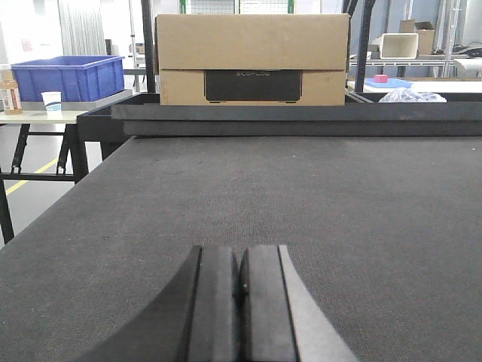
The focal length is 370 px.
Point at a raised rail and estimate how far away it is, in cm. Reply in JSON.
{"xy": [301, 113], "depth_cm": 90.9}
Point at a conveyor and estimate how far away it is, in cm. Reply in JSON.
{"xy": [317, 196], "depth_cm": 56.7}
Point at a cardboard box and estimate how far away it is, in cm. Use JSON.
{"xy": [251, 61], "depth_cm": 90.0}
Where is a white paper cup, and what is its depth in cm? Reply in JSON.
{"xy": [52, 102], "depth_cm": 137.9}
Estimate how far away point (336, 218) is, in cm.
49.9
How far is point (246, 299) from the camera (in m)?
0.086
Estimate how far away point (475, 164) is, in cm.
69.7
